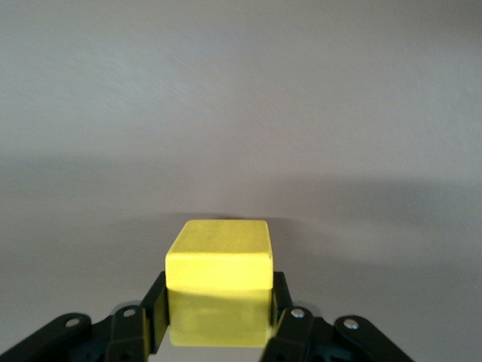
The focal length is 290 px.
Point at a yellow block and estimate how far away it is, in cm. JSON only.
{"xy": [218, 259], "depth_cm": 13.3}
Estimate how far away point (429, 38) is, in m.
0.183
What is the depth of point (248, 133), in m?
0.201
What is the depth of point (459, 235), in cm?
20.1
